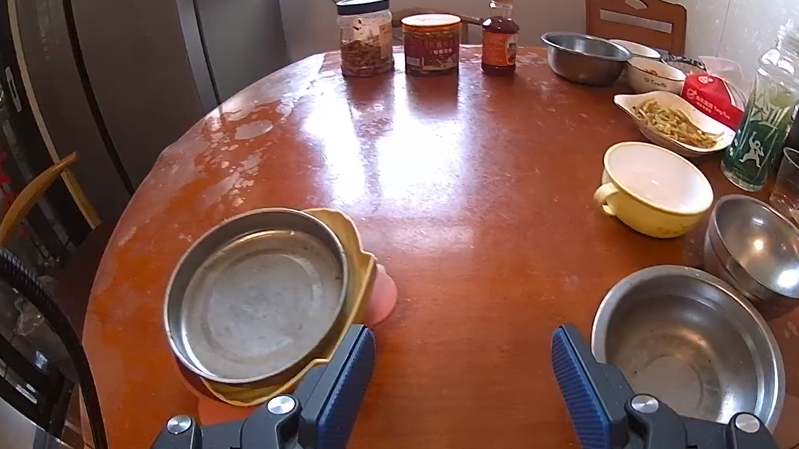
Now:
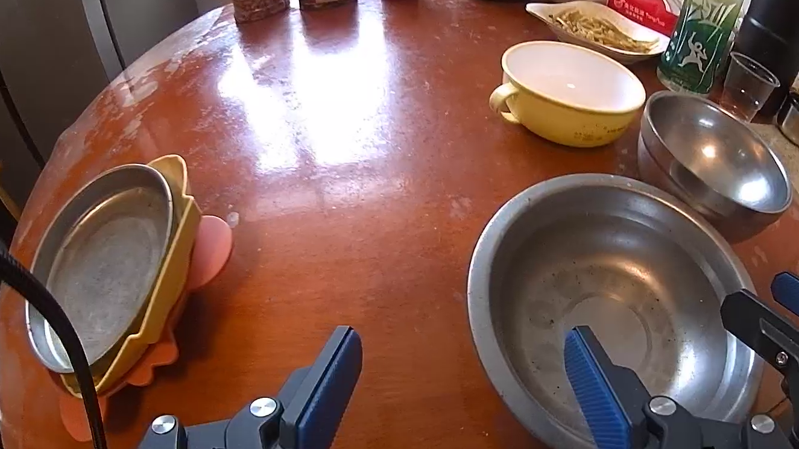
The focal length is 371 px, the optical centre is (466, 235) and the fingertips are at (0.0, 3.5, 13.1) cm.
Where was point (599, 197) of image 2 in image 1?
[676, 283]
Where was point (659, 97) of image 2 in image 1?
[724, 201]
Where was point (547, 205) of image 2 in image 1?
[641, 288]
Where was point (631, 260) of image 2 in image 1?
[693, 331]
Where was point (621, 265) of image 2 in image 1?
[685, 334]
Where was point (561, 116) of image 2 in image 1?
[649, 213]
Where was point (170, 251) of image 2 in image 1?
[357, 299]
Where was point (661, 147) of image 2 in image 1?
[722, 245]
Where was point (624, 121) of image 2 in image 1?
[695, 219]
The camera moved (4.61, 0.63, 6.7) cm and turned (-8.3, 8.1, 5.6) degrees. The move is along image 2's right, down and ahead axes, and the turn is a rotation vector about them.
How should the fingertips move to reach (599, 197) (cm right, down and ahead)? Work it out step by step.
In image 1: (676, 283)
Lens distortion: too large to triangulate
Depth ≈ 18.5 cm
Right of the camera ≈ 7.0 cm
Down from the camera ≈ -2.0 cm
Offset = (right, down, depth) − fingertips = (7.0, -2.0, 18.5) − (0.0, 3.5, 13.1) = (7.0, -5.5, 5.4) cm
Is that point where the fingertips would close? no
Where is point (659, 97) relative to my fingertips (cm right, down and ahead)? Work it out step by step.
In image 1: (724, 201)
Lens distortion: too large to triangulate
Depth ≈ 21.5 cm
Right of the camera ≈ 13.1 cm
Down from the camera ≈ -9.4 cm
Offset = (right, down, depth) − fingertips = (13.1, -9.4, 21.5) − (0.0, 3.5, 13.1) = (13.1, -12.9, 8.4) cm
Is that point where the fingertips would close? no
